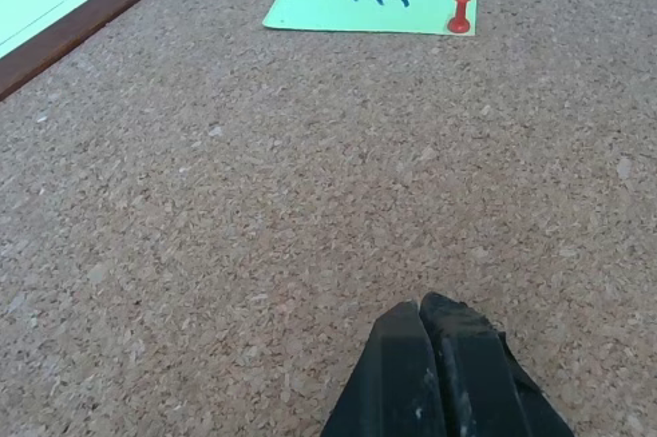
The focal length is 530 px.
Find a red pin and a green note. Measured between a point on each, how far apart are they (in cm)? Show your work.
Red pin: at (458, 26), depth ≈ 17.9 cm
Green note: at (408, 2), depth ≈ 19.2 cm
Gap in the image plane ≈ 2.2 cm
Depth gap = 19.2 − 17.9 = 1.3 cm
Total distance = √(gap in the image plane² + depth gap²) = √(2.2² + 1.3²) = 2.6 cm
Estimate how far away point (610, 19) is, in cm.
17.6
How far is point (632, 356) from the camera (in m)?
0.10
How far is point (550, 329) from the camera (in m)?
0.10
